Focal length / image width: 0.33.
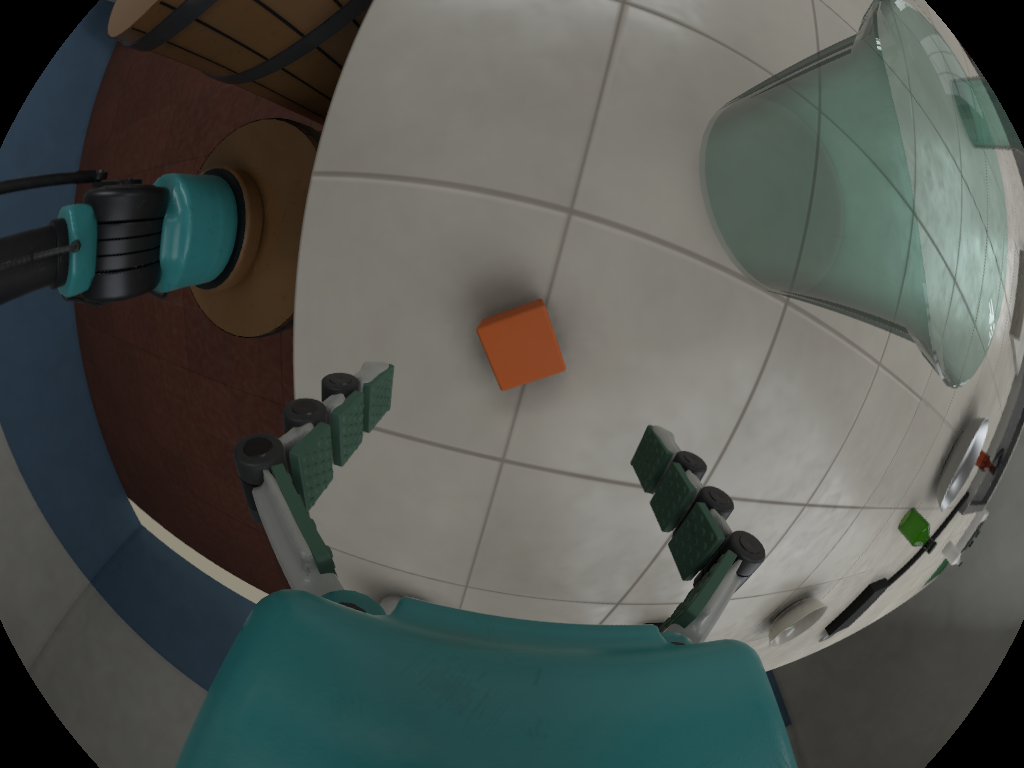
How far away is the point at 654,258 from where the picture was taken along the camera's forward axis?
9.26 inches

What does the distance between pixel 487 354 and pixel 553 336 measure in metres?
0.05

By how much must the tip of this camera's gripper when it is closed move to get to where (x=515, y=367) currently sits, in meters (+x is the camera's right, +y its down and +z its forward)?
(-0.001, -0.026, 0.089)

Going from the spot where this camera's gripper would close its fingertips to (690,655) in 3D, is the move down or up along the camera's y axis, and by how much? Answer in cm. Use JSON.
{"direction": "down", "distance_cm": 2.6}

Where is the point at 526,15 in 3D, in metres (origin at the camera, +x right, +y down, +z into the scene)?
(0.012, -0.298, 0.157)

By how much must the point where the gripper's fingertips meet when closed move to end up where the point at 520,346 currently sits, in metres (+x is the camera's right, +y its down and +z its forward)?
(0.002, -0.041, 0.083)

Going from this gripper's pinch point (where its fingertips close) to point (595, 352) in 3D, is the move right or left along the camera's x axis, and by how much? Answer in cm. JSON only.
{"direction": "right", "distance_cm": 6.4}

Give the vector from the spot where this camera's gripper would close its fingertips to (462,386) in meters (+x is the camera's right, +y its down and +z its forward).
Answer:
(-0.045, -0.013, 0.133)

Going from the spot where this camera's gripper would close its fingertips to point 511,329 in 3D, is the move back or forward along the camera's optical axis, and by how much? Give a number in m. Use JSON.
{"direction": "forward", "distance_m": 0.079}

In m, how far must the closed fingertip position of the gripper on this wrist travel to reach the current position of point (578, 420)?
0.15

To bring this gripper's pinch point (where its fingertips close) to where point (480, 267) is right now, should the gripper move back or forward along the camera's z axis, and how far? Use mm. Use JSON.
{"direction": "forward", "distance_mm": 96}

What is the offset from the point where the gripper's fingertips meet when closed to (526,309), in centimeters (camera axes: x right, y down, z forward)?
(0.6, -6.5, 7.7)

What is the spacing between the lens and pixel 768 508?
13.08 inches

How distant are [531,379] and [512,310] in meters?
0.05

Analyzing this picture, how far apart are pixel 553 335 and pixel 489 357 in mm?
47

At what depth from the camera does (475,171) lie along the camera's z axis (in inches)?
8.52

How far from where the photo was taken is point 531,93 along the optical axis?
0.19 meters

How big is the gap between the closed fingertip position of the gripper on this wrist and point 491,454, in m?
0.17

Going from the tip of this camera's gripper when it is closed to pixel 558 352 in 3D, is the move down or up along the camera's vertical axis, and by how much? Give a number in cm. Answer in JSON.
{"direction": "up", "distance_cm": 3.7}

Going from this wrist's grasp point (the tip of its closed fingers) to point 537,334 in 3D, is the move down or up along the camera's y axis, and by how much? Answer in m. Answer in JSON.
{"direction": "up", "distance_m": 0.048}
